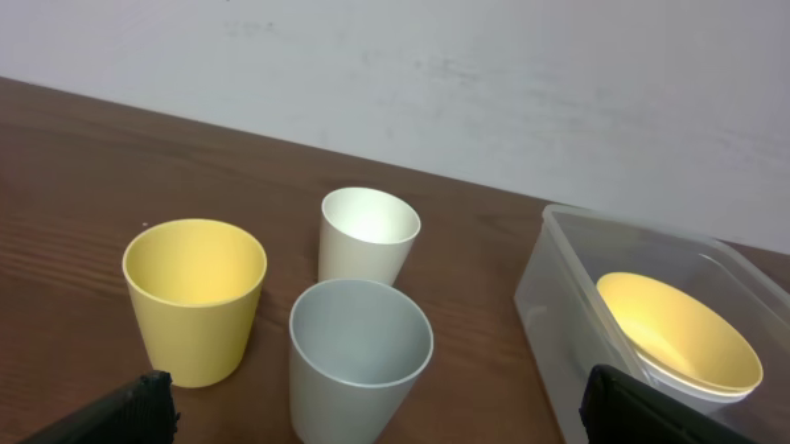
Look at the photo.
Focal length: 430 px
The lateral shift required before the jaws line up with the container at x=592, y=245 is 0.197m to the right.
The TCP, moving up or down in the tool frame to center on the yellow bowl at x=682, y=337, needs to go 0.158m down.
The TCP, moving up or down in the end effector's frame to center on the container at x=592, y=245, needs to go 0.099m down.
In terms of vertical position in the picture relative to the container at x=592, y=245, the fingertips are further down.
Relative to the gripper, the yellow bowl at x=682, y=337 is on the right.
